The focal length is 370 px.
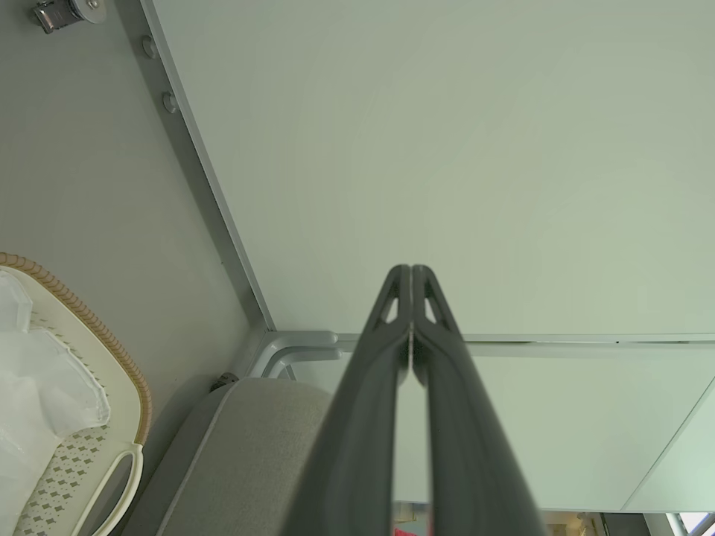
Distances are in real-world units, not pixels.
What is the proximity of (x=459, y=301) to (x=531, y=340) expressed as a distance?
0.739 feet

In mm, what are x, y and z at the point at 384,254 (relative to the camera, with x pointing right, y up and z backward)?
(60, 28, -759)

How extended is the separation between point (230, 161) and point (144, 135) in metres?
0.142

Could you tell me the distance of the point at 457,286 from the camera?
77.6 centimetres

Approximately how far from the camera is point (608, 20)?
16.99 inches

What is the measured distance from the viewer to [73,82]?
0.524m

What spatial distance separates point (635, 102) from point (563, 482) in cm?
128.3

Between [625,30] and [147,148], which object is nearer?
[625,30]

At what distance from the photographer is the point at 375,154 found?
62.8cm

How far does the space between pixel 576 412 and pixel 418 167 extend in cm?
83.5

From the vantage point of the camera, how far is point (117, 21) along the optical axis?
1.915 ft

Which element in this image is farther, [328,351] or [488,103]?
[328,351]

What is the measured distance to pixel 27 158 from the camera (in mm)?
473

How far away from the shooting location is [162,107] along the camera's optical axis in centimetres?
68.7

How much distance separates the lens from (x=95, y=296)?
0.570 m

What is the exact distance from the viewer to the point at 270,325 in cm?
95.5

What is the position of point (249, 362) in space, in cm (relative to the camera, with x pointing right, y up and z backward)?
(-27.5, -24.6, -98.9)

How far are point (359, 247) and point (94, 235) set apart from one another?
435mm

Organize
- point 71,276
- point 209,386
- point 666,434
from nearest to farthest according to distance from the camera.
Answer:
point 71,276 < point 209,386 < point 666,434

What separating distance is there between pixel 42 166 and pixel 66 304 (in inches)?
9.06

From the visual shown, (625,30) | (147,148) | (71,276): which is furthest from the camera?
(147,148)

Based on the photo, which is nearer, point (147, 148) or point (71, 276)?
point (71, 276)

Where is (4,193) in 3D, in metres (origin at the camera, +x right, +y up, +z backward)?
(-0.413, 0.088, -0.451)
